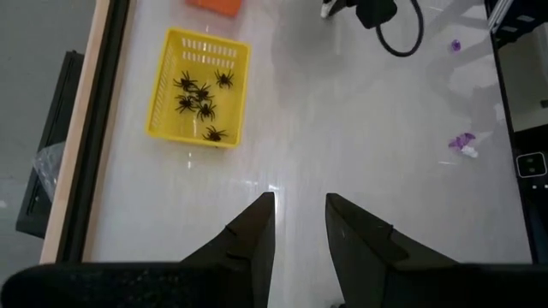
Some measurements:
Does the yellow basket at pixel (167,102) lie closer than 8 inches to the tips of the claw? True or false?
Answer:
False
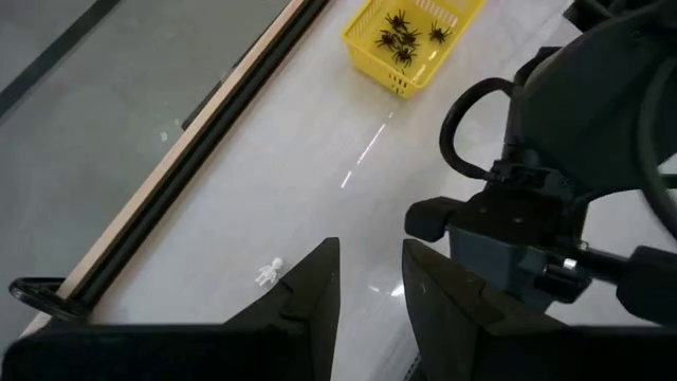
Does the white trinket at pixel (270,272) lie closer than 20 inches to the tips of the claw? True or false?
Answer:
True
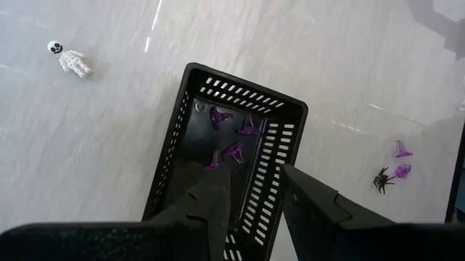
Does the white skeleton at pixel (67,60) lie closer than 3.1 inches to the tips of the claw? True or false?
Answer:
False
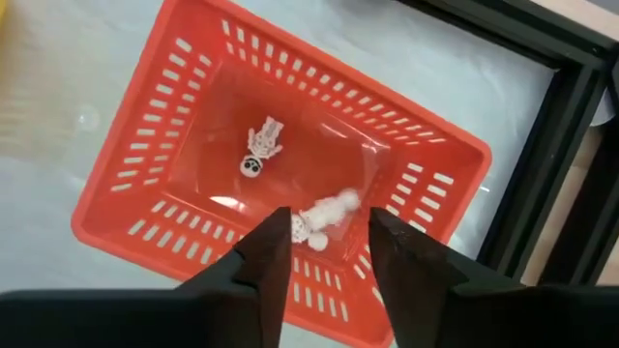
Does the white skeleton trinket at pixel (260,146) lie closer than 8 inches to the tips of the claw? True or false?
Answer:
True
